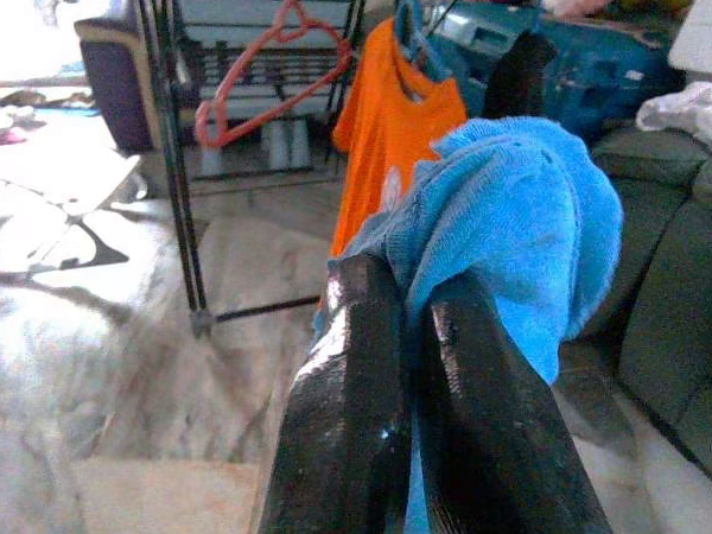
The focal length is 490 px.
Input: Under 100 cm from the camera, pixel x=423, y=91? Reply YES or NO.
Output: YES
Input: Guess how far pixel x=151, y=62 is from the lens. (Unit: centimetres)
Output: approximately 91.0 cm
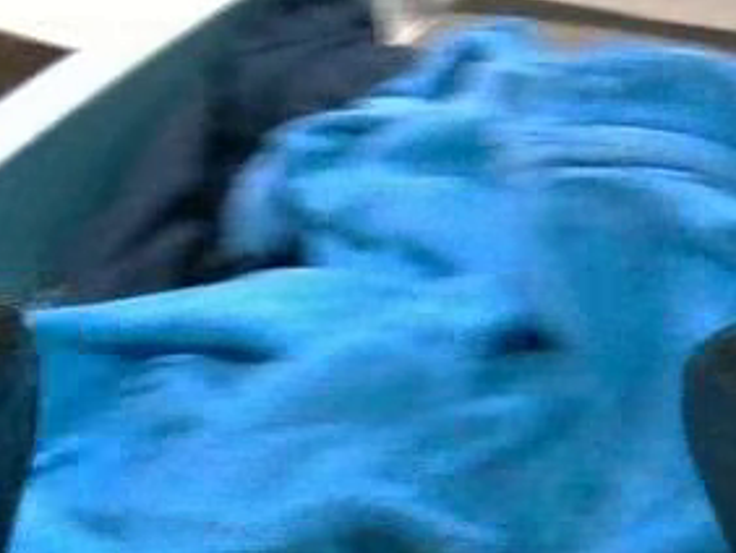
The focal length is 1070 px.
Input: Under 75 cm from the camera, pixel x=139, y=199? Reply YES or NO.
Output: YES
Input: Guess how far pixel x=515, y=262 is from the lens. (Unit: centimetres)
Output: approximately 18.3 cm
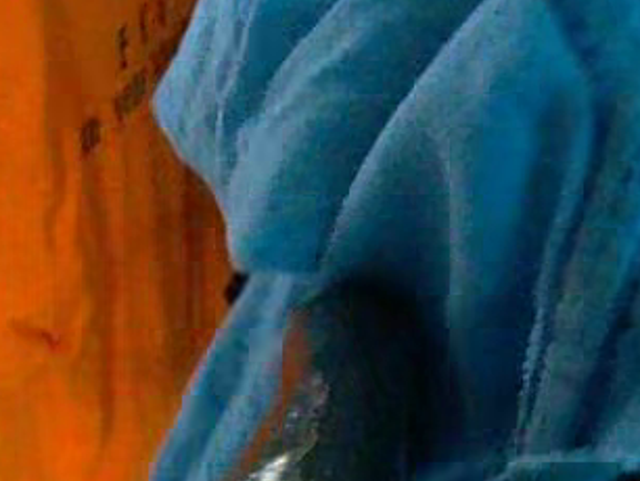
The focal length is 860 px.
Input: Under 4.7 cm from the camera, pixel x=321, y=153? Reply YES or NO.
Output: NO
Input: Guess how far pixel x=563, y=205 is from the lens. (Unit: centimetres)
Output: approximately 6.9 cm
